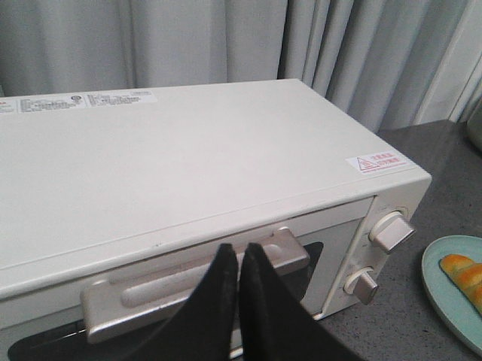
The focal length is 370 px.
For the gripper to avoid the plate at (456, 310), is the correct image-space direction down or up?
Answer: Up
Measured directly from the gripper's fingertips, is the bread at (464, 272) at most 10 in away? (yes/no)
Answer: No
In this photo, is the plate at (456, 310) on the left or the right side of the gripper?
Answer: Right
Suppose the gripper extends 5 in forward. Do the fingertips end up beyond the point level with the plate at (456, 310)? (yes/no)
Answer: No
